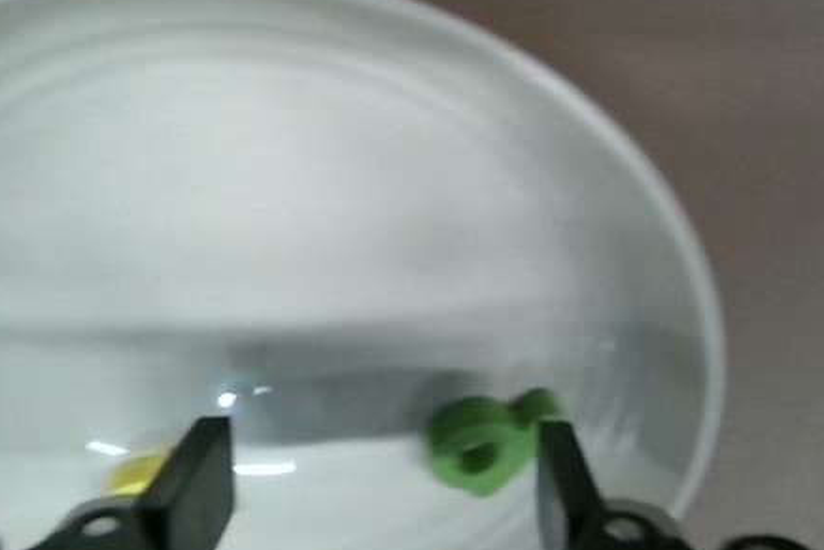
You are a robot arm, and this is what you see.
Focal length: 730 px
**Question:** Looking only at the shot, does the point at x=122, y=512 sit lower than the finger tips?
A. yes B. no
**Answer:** A

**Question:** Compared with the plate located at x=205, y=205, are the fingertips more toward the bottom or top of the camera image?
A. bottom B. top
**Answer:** A

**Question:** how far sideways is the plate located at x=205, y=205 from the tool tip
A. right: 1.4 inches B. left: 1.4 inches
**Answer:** B

